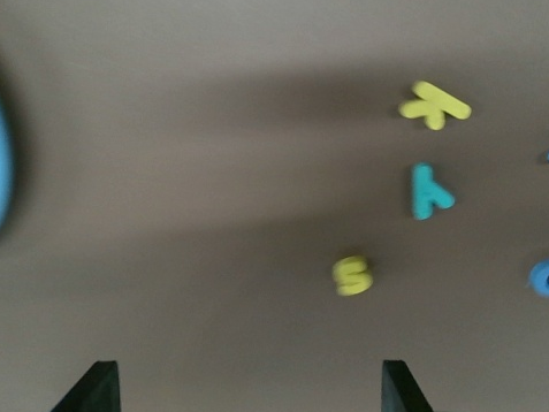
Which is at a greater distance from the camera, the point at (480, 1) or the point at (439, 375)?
The point at (439, 375), it's more distant.
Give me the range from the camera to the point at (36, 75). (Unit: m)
Its depth is about 0.256m.
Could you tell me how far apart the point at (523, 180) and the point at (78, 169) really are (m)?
Best guess: 0.272m.
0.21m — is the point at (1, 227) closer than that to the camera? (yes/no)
No.
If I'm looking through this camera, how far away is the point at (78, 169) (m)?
The depth is 0.278m.
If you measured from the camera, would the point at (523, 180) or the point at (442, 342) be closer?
The point at (523, 180) is closest.
